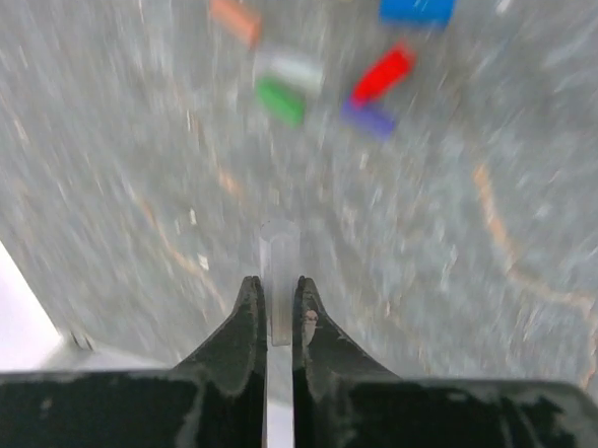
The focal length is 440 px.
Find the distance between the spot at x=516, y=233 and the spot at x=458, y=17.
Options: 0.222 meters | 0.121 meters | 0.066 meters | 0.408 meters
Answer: 0.121 meters
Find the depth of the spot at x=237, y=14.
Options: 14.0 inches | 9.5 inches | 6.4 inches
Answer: 9.5 inches
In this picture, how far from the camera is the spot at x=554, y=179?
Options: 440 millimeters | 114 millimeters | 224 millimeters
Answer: 224 millimeters
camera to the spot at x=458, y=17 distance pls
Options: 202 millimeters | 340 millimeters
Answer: 202 millimeters
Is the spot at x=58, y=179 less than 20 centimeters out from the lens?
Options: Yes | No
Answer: No
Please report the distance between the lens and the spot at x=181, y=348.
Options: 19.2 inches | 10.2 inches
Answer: 19.2 inches
